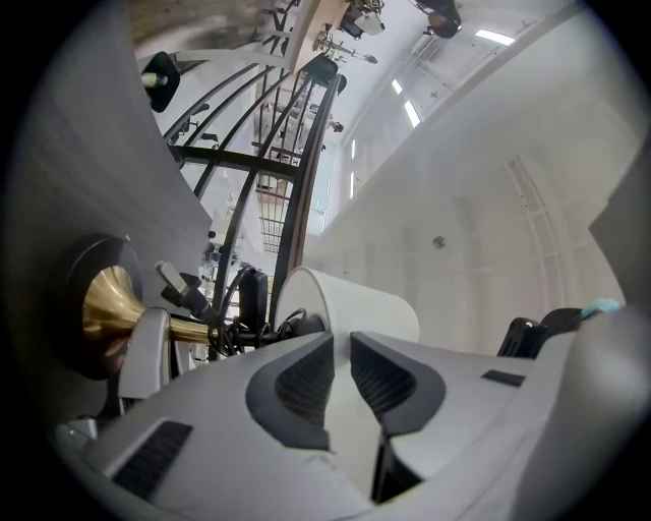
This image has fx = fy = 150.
Comparing how far the spot at (396,162) and the spot at (203,150) are from the camera, the nearer is the spot at (203,150).
Comparing how far the spot at (444,134) and the spot at (264,164) are from the camera, the nearer is the spot at (264,164).
Comparing how far the spot at (199,188) and the spot at (402,153) are from the camera, the nearer is the spot at (199,188).
The spot at (256,163) has a depth from the camera of 53.6 cm.
